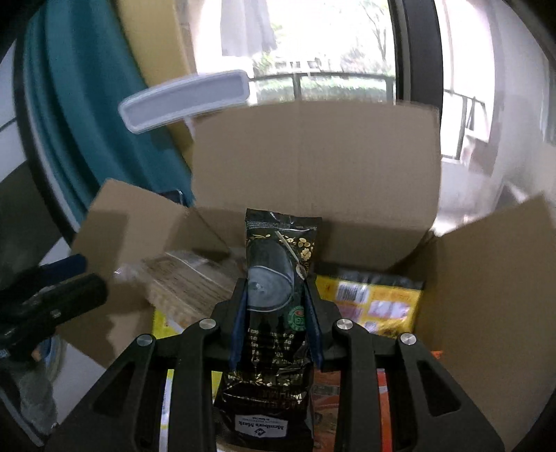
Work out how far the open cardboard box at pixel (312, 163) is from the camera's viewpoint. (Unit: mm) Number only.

191

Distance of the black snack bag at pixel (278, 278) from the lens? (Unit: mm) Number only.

111

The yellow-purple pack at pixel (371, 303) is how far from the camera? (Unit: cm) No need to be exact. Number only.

17

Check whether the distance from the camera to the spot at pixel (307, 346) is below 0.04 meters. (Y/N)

N

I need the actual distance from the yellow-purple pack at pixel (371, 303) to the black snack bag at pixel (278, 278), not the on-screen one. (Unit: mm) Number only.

116

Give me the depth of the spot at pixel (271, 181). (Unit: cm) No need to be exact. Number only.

21

